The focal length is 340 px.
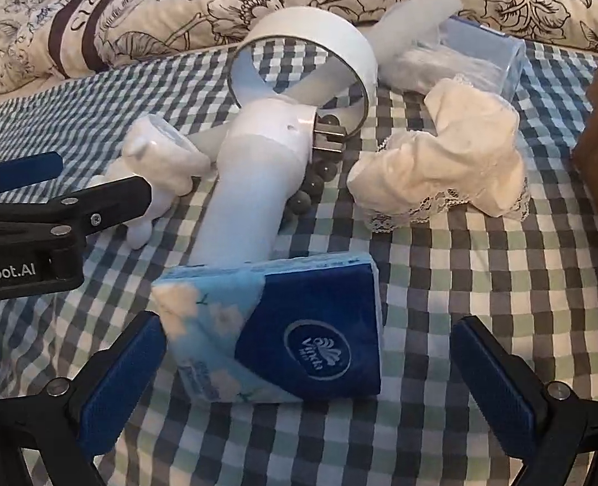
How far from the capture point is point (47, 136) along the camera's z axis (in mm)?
285

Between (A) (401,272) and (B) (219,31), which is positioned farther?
(B) (219,31)

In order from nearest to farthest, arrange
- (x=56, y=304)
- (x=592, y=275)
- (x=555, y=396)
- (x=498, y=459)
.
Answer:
(x=555, y=396) < (x=498, y=459) < (x=592, y=275) < (x=56, y=304)

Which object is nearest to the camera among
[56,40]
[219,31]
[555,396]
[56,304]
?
[555,396]

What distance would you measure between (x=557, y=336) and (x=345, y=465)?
99mm

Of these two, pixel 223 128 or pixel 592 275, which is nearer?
pixel 592 275

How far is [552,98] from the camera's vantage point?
17.3cm

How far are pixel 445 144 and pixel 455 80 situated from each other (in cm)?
4.3

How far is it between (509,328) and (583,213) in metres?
0.077

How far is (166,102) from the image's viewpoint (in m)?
0.256

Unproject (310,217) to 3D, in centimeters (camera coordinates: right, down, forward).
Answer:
(0.5, -1.2, 16.7)

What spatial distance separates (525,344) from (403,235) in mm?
75

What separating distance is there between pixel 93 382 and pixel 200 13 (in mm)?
332

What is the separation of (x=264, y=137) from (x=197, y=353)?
0.306 feet

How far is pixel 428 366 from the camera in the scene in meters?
0.120

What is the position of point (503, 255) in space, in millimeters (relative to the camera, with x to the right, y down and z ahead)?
(91, 7, 134)

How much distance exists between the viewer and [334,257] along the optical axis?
0.105 meters

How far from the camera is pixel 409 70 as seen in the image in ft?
0.566

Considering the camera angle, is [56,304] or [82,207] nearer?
[82,207]

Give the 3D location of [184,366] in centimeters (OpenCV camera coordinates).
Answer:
(-4.0, 4.3, 11.0)

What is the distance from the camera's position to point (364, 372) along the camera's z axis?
104 millimetres

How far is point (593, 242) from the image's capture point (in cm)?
12.0

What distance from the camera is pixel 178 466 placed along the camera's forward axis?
0.110 m
